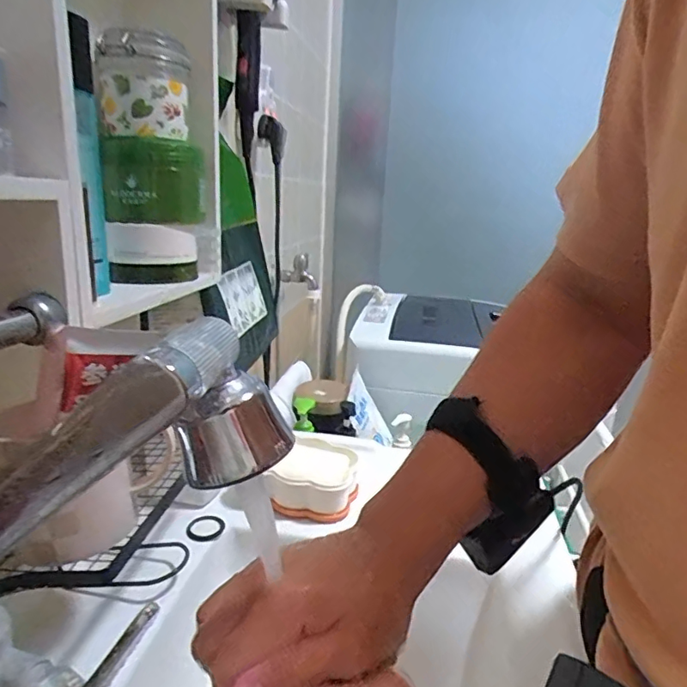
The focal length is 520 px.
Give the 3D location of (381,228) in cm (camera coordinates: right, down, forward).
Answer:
(13.2, -39.6, 179.3)

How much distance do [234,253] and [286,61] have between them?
83.5 centimetres

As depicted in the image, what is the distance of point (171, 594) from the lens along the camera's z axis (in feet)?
1.471

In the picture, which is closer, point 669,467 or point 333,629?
point 669,467

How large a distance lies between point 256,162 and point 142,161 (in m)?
0.537

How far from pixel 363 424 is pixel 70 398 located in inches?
21.26

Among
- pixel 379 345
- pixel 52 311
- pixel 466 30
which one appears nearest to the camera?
pixel 52 311

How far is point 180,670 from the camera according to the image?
1.436 ft

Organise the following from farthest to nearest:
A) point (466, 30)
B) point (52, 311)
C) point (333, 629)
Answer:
1. point (466, 30)
2. point (52, 311)
3. point (333, 629)

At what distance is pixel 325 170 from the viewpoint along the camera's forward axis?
165.2 centimetres

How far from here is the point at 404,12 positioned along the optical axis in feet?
5.058

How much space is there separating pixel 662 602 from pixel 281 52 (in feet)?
4.441

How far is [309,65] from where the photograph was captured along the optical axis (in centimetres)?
146.6

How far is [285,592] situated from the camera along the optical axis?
0.264 m

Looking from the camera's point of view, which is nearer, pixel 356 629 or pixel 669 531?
pixel 669 531

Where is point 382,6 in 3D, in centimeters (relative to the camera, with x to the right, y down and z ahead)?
(12.5, -107.6, 165.8)

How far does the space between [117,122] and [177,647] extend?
1.500 ft

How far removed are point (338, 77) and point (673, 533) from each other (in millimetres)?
1686

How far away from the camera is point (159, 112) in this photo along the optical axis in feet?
1.494

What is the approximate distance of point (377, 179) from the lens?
5.676ft

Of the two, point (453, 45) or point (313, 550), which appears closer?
point (313, 550)

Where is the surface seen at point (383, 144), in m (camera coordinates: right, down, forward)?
(0.131, -0.654, 1.709)

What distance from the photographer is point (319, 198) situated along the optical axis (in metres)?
1.648
